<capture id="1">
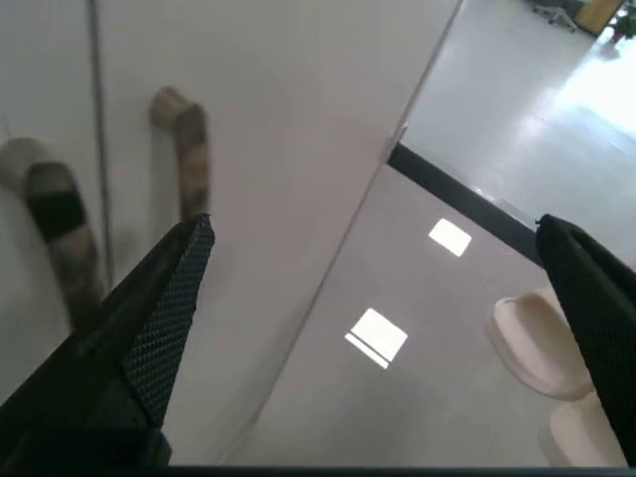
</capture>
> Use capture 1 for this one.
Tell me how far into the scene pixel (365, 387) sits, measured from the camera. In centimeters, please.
89.2
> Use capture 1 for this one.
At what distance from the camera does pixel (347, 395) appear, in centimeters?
88.6
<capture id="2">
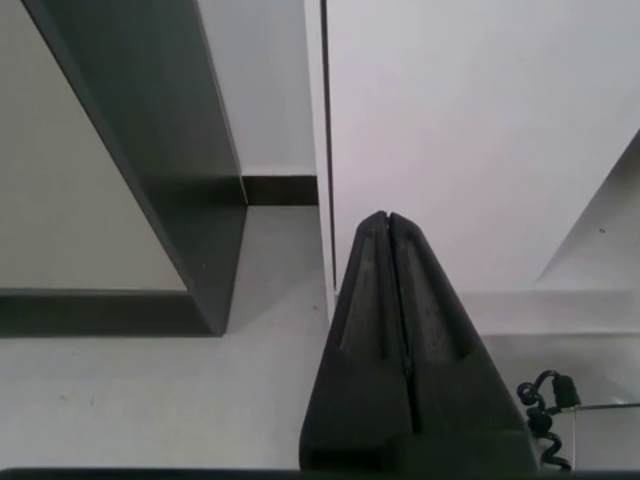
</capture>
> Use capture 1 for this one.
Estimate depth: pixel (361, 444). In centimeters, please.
82.3
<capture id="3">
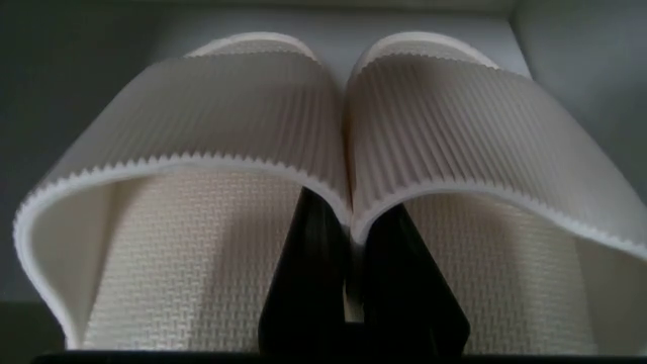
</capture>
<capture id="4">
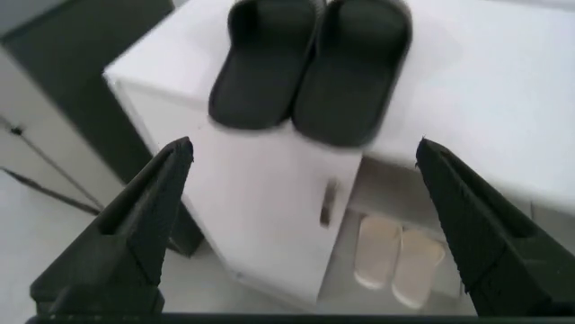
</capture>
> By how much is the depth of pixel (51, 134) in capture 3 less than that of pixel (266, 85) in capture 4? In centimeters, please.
12.2
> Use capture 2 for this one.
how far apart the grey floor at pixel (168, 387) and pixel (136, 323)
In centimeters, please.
9.7
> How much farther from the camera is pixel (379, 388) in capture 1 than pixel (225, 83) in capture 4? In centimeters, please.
57.6
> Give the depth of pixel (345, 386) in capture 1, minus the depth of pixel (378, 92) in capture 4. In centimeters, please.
60.0
